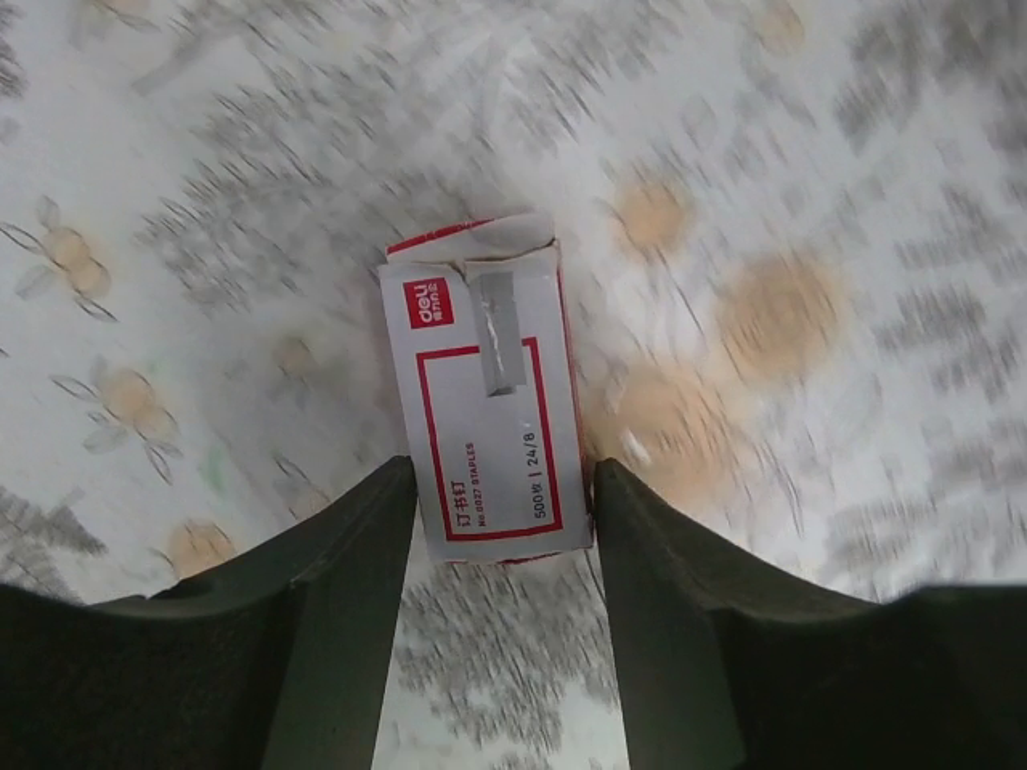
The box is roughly 37 millimeters across.
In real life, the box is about 73 millimeters long.
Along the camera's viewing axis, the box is 131 millimeters out.
